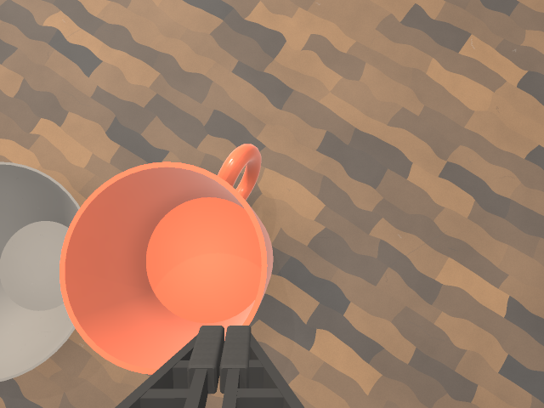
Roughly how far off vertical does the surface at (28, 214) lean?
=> about 37°
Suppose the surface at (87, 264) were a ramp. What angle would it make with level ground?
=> about 90°
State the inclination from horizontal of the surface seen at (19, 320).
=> about 54°
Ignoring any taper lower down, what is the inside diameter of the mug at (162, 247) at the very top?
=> about 93 mm
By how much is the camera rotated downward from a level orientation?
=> about 83°
